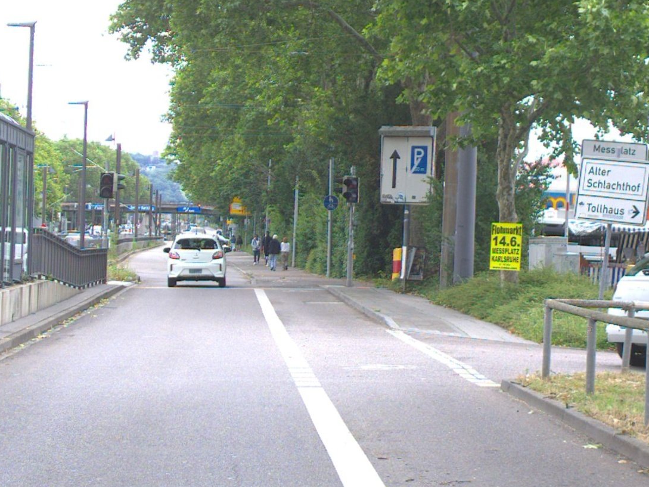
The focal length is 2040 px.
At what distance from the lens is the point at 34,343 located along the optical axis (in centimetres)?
2760

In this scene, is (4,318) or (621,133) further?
(621,133)

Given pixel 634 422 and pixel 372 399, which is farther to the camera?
pixel 372 399

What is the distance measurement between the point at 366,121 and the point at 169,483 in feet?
184

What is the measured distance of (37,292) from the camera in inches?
1279

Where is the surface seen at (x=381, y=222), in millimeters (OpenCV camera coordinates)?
(1841, -683, 66439)

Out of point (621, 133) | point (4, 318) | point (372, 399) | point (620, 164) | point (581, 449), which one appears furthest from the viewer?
point (621, 133)

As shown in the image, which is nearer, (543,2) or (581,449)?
(581,449)

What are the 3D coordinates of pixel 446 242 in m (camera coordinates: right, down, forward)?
(3.24, -0.02, 54.70)

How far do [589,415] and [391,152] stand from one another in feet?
154

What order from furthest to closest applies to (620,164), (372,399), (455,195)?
1. (455,195)
2. (620,164)
3. (372,399)

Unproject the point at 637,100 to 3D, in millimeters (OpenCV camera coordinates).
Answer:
(5538, -2518, 36414)

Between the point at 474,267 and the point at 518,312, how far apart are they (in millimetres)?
11652

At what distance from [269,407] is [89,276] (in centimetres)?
2765

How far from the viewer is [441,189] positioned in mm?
52854

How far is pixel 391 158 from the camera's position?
207 ft

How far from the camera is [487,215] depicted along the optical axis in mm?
47299

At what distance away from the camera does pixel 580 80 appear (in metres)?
35.8

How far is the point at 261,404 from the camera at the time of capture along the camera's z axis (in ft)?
59.6

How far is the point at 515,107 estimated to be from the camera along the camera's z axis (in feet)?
125

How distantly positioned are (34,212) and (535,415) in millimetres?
16803

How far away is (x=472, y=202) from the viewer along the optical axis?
49448mm

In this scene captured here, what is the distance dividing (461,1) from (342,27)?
22.2 m
